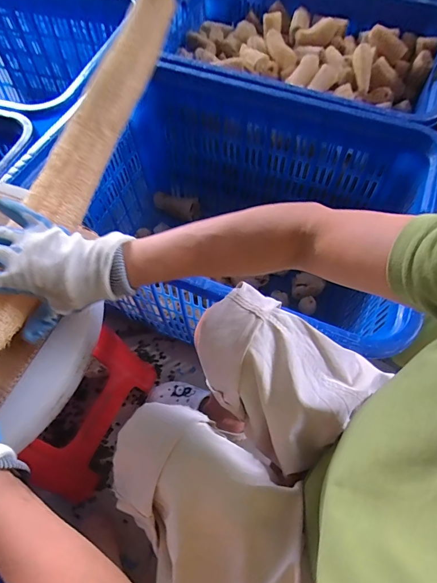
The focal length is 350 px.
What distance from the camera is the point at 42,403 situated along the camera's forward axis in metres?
0.400

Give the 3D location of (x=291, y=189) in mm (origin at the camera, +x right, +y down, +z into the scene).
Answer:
(191, -256, 964)

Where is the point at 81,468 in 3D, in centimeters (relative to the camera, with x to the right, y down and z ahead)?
(-29.6, 38.6, 70.6)

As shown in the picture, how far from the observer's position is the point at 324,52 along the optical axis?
1.124 meters

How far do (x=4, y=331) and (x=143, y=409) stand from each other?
0.573ft

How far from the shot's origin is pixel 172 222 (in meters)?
1.214

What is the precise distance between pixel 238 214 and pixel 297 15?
115.3 centimetres

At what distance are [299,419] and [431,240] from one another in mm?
250

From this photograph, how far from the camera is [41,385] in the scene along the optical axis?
0.403m

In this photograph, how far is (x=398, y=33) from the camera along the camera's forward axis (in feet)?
3.757

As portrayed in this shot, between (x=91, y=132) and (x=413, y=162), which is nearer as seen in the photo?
(x=91, y=132)

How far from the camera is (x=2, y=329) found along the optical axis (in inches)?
14.62

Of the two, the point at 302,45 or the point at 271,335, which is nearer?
the point at 271,335

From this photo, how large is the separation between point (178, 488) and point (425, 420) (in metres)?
0.241

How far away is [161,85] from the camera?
1006 millimetres

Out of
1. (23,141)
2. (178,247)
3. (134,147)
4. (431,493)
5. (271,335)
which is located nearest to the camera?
(431,493)

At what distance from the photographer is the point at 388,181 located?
0.862 metres

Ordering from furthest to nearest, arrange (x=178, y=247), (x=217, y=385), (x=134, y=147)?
1. (x=134, y=147)
2. (x=217, y=385)
3. (x=178, y=247)

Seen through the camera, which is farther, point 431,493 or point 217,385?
point 217,385

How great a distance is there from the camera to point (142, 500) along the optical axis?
0.361 metres

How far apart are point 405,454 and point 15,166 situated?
0.845 m

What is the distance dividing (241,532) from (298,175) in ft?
2.897

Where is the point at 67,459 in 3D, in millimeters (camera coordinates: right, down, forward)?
(-303, 341, 658)
